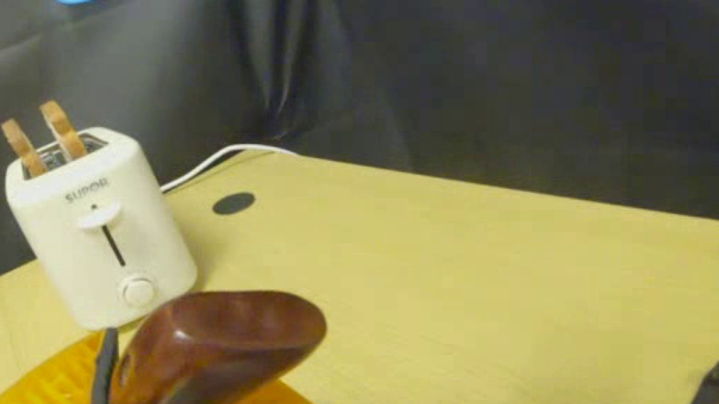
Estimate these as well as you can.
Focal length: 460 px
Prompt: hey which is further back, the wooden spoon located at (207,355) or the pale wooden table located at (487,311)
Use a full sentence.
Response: Given the wooden spoon located at (207,355) and the pale wooden table located at (487,311), the farther one from the lens is the pale wooden table.

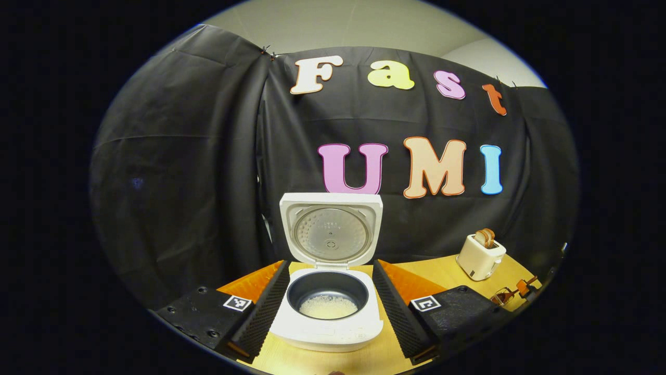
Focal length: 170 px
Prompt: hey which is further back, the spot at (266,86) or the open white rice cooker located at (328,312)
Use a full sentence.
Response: Given the spot at (266,86) and the open white rice cooker located at (328,312), the farther one from the lens is the spot at (266,86).

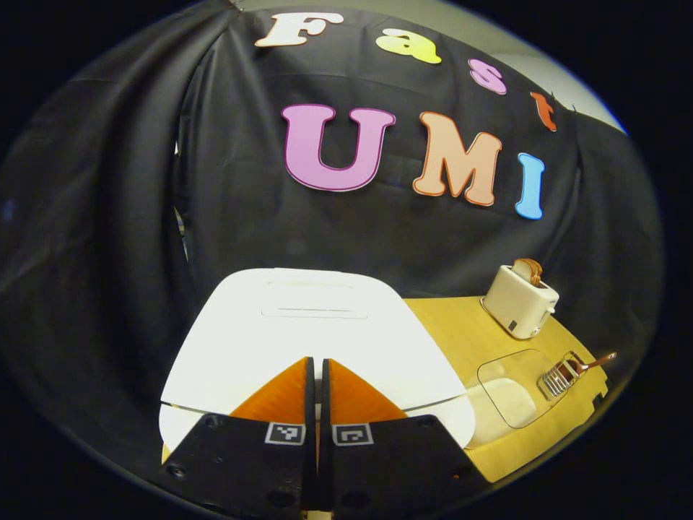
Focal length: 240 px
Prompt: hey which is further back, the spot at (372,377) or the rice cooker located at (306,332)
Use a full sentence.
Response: Given the spot at (372,377) and the rice cooker located at (306,332), the farther one from the lens is the rice cooker located at (306,332).

